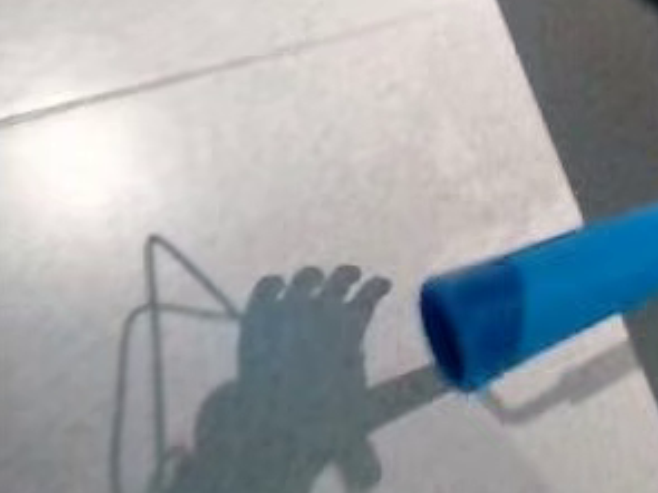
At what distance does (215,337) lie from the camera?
457 millimetres

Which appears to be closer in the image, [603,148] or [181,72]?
[181,72]

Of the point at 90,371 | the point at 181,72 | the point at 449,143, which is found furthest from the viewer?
the point at 449,143

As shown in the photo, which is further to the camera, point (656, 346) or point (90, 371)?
point (656, 346)

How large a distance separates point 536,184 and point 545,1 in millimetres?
158

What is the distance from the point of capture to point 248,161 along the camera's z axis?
0.47 meters

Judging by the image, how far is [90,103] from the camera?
459mm

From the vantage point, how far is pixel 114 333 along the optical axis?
445 millimetres

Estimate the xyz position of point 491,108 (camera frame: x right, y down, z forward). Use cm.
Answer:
(12.4, -10.7, 52.2)

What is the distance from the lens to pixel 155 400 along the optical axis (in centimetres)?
44.5

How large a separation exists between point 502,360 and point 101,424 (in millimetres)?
350

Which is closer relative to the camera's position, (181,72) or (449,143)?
(181,72)

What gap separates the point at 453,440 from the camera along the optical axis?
481 millimetres

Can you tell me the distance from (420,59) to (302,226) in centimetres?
15.7

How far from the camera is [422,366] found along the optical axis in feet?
1.59

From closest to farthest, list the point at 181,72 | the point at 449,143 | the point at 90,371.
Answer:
the point at 90,371
the point at 181,72
the point at 449,143

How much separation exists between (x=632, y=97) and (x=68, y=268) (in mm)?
443

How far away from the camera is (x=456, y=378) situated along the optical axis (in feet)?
0.46

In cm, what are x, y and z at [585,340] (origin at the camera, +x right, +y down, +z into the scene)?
(19.3, 7.1, 51.1)

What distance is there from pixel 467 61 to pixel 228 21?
6.95 inches

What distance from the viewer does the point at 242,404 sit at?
0.46 metres

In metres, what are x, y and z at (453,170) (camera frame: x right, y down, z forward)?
(0.092, -0.056, 0.507)
